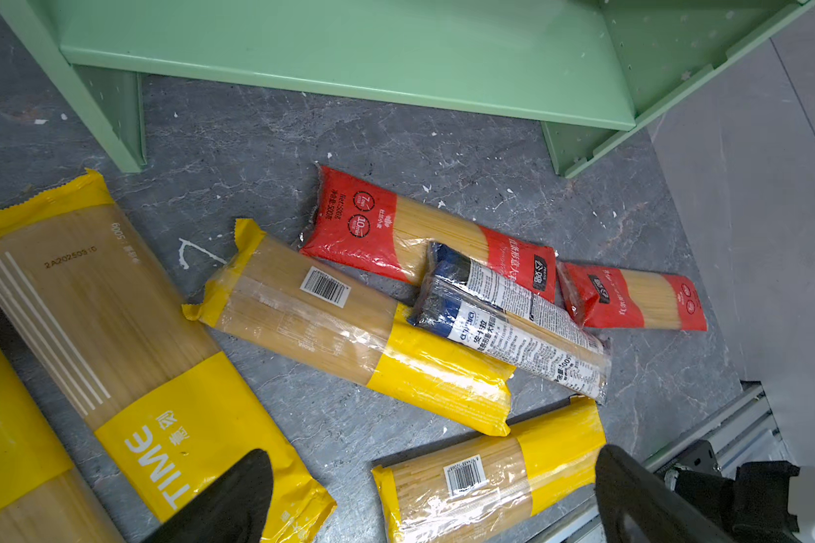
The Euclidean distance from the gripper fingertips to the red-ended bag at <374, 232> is 0.25 meters.
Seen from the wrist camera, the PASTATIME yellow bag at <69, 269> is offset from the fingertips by 0.24 meters to the left.
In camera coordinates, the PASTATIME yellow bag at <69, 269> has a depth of 0.22 meters.
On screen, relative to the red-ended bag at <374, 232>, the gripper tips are lower.
